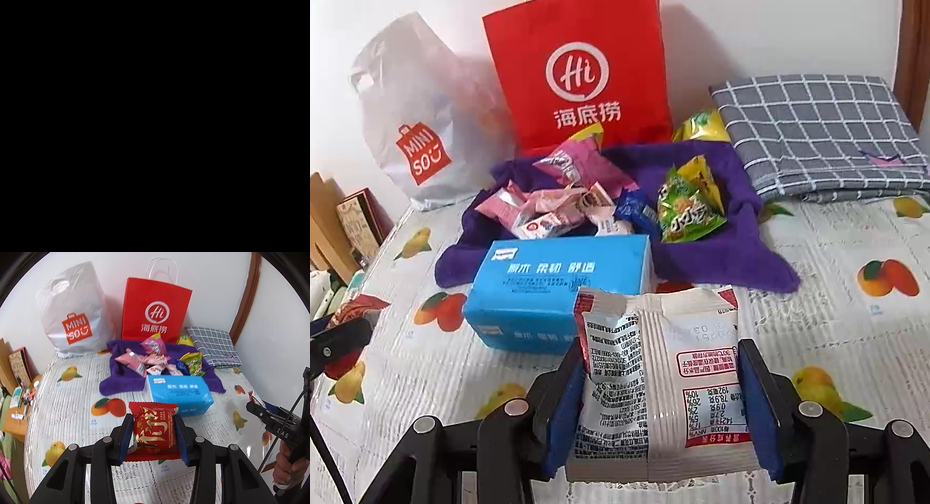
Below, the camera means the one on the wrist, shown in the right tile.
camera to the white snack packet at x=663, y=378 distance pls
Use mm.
about 97 millimeters
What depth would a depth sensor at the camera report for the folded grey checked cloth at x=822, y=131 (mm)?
about 384 millimeters
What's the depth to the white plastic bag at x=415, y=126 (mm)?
about 389 millimeters
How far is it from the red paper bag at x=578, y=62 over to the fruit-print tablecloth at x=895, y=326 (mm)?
about 462 millimeters
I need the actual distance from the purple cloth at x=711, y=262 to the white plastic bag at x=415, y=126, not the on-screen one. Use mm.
about 452 millimeters
